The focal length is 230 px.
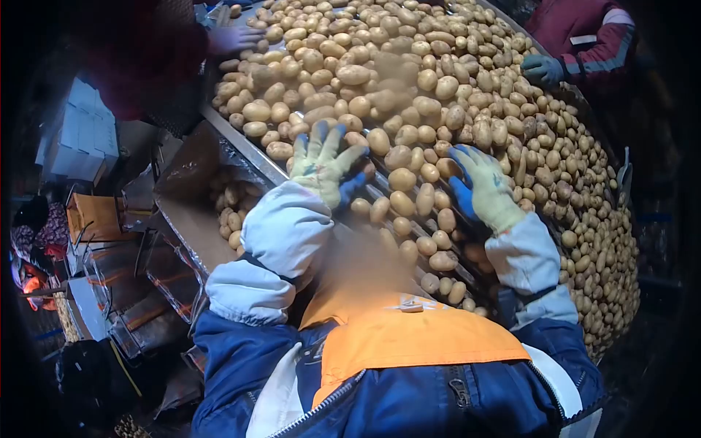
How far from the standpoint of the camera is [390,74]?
1.289 ft

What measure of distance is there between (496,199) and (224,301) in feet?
1.383

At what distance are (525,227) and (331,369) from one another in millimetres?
311

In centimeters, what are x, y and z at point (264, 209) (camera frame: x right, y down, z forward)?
(-12.2, -0.8, 30.1)

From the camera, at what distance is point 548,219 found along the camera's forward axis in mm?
445

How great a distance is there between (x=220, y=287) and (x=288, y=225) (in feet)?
0.425

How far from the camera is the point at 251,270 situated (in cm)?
26.9

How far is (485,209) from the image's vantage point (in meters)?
0.308

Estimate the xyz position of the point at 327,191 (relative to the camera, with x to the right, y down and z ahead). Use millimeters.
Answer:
(-37, -37, 348)

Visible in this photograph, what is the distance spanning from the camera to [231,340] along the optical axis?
0.197 metres

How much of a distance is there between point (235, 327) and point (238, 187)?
20.29 inches

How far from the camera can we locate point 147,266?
54.3 cm

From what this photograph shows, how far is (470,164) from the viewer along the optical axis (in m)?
0.337

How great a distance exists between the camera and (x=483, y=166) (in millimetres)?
326

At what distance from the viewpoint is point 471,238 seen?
424mm

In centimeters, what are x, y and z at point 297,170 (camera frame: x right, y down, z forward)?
(-9.1, -7.6, 36.9)

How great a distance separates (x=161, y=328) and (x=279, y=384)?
43.13 inches
